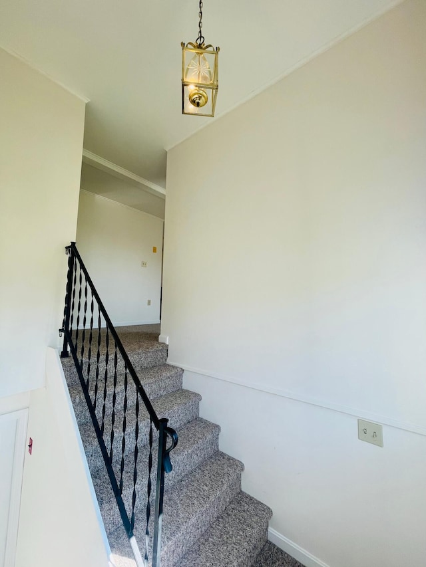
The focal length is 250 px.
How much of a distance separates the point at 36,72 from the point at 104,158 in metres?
1.26

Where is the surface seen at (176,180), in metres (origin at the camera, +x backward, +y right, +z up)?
(-2.85, -0.42, 1.20)

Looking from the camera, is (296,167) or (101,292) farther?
(101,292)

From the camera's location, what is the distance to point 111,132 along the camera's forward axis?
9.00 feet

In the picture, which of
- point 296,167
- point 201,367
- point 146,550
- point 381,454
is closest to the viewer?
point 146,550

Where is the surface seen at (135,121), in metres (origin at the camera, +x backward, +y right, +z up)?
(-2.57, -0.81, 1.70)

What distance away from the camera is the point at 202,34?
1704mm

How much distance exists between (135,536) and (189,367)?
4.13ft

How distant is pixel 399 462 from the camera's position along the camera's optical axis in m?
1.33

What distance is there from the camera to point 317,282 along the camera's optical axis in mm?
1671

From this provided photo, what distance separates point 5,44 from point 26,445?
307 centimetres

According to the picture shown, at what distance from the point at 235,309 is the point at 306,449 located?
109 cm

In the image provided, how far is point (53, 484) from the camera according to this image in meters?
1.65

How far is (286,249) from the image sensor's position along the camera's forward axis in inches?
72.6

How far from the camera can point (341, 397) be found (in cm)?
153

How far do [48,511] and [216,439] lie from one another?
1.26m

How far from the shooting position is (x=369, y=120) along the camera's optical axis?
60.5 inches

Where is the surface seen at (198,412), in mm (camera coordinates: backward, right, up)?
(-2344, -143, -1235)

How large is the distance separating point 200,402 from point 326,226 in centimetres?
189

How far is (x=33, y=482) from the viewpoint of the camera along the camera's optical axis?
6.12 feet

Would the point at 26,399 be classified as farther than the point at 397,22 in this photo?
Yes

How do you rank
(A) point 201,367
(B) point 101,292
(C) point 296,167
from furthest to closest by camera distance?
(B) point 101,292 > (A) point 201,367 > (C) point 296,167

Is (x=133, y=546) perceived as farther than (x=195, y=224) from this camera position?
No
